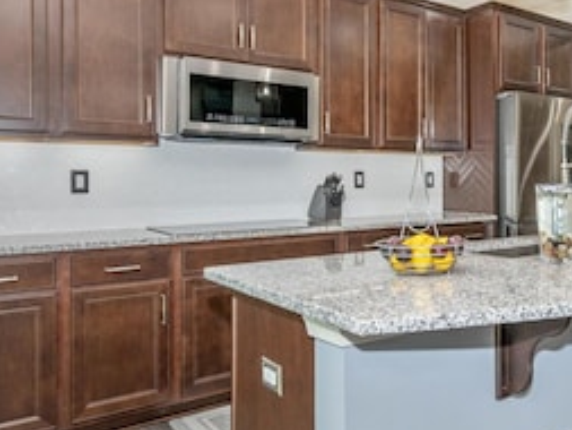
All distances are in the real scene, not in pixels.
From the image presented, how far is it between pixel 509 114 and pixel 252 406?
10.2ft

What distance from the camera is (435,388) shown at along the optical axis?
1510 mm

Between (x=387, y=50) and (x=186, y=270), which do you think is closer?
(x=186, y=270)

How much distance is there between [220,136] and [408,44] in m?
1.51

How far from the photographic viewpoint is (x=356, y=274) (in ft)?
5.54

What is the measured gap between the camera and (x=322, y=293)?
144 cm

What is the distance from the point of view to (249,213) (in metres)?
4.08

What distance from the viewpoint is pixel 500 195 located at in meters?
4.20

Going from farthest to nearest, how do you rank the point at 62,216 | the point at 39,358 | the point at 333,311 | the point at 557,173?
the point at 557,173
the point at 62,216
the point at 39,358
the point at 333,311

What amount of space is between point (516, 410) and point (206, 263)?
1.99 m

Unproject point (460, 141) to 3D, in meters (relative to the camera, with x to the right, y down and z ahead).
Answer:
(1.30, -0.55, 4.46)

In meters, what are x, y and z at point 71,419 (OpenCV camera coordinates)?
(-0.89, 0.89, 3.13)

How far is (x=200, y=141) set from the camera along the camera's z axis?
3857mm

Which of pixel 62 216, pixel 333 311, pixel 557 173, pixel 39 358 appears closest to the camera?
pixel 333 311

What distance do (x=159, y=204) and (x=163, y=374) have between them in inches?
39.2

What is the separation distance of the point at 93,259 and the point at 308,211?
144 cm

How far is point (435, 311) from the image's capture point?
1174 mm

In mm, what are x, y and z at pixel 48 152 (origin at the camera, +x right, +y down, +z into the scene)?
(-1145, -330, 3586)

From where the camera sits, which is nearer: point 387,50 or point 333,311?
point 333,311

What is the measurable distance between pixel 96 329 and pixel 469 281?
6.95 ft

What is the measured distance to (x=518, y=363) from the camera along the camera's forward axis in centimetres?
160

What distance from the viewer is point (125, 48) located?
3.44 metres

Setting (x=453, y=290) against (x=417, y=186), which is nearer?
(x=453, y=290)
